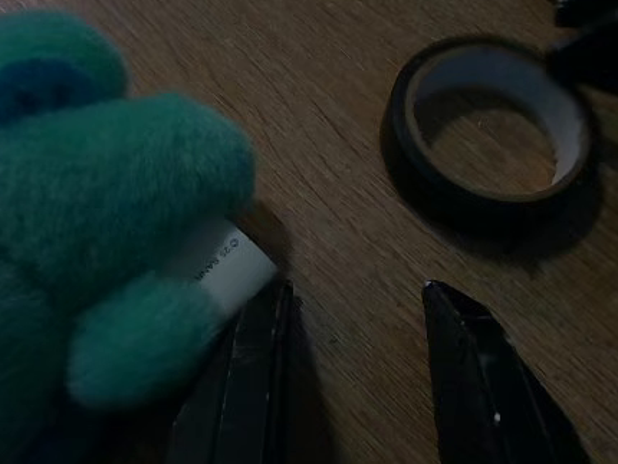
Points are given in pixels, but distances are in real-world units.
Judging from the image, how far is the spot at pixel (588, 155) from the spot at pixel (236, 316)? 8.4 centimeters
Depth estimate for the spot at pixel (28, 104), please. 9.0 centimeters
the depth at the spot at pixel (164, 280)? 9.2 centimeters
